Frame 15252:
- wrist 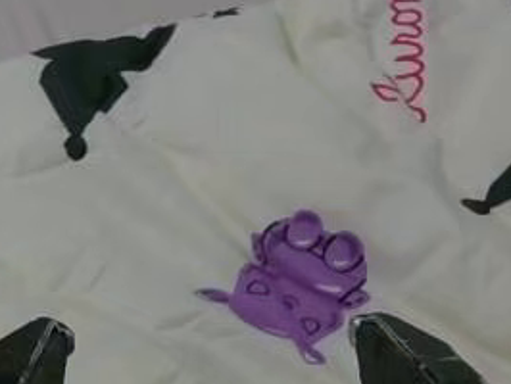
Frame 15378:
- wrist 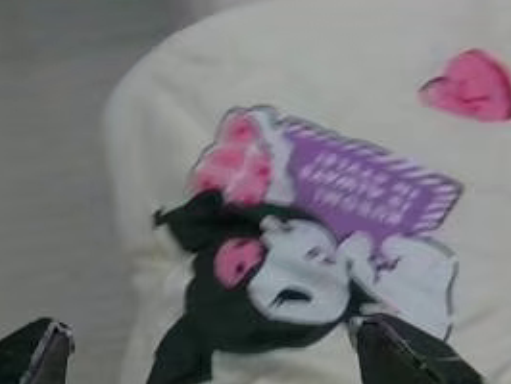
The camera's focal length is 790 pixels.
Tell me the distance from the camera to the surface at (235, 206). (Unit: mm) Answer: 531
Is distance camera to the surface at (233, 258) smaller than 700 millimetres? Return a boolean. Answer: True
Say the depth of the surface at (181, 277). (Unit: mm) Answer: 521
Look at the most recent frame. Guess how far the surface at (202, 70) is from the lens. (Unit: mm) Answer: 634
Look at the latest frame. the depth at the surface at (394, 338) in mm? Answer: 107
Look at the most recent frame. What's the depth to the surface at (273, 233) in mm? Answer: 506
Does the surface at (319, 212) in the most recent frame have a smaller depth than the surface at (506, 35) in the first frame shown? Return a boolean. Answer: True
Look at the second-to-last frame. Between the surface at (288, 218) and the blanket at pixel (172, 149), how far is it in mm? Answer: 107
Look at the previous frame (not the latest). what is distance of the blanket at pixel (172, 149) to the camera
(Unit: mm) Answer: 581
